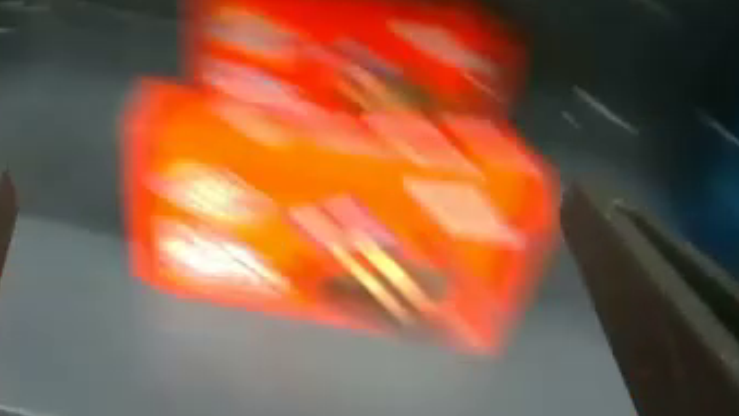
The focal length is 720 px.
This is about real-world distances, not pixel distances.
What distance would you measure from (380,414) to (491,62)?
9.83 inches

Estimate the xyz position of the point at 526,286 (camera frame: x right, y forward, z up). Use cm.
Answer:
(8.6, 42.8, -4.5)

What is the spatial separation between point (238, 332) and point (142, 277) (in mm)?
63

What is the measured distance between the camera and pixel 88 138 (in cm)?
44.9

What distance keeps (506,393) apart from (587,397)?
41mm

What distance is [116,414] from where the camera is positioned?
308mm

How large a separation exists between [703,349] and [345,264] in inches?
11.20

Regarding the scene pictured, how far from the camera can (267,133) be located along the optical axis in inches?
12.64

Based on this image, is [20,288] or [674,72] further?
[674,72]

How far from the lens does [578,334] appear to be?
0.410 metres

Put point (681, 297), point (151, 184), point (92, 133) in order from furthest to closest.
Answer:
point (92, 133)
point (151, 184)
point (681, 297)

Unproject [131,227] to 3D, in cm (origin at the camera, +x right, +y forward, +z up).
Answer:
(-13.9, 39.9, -1.1)

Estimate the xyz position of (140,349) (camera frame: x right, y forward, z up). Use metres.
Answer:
(-0.114, 0.338, -0.071)

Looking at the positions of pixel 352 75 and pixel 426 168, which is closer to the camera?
pixel 426 168

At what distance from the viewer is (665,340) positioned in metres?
0.101

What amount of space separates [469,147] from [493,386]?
122 mm

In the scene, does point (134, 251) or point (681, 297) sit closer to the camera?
point (681, 297)

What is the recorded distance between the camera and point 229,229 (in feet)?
1.160

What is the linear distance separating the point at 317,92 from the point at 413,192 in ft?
0.534

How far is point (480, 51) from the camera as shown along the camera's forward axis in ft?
1.533

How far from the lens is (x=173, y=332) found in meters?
0.352

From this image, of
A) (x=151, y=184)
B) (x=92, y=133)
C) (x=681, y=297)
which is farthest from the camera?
(x=92, y=133)

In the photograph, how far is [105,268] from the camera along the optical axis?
1.216 feet
